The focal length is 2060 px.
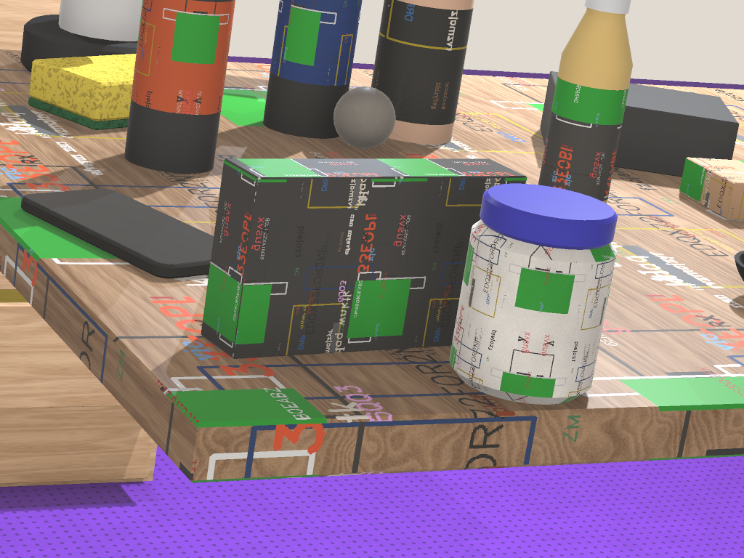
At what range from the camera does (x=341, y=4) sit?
1.486 metres

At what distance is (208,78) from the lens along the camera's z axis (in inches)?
52.82

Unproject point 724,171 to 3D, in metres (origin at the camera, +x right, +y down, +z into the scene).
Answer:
(0.255, -0.078, 1.486)

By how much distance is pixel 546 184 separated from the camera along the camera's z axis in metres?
1.391

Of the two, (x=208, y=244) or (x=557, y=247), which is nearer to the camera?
(x=557, y=247)

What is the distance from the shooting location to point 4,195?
48.76 inches

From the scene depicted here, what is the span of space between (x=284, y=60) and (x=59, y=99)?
0.549 ft

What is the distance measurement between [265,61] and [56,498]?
3.412m

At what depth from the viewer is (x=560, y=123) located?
137.7 cm

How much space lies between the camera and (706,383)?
43.07 inches

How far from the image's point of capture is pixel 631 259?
4.321ft

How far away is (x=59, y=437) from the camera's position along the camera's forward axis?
9.435 feet

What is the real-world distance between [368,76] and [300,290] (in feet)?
2.518

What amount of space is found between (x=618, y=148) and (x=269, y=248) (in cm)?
61.4

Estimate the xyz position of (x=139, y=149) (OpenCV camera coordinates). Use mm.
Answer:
(-153, -85, 1353)

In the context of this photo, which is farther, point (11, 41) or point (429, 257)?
point (11, 41)

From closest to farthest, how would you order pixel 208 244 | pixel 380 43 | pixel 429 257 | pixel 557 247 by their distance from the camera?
pixel 557 247 < pixel 429 257 < pixel 208 244 < pixel 380 43
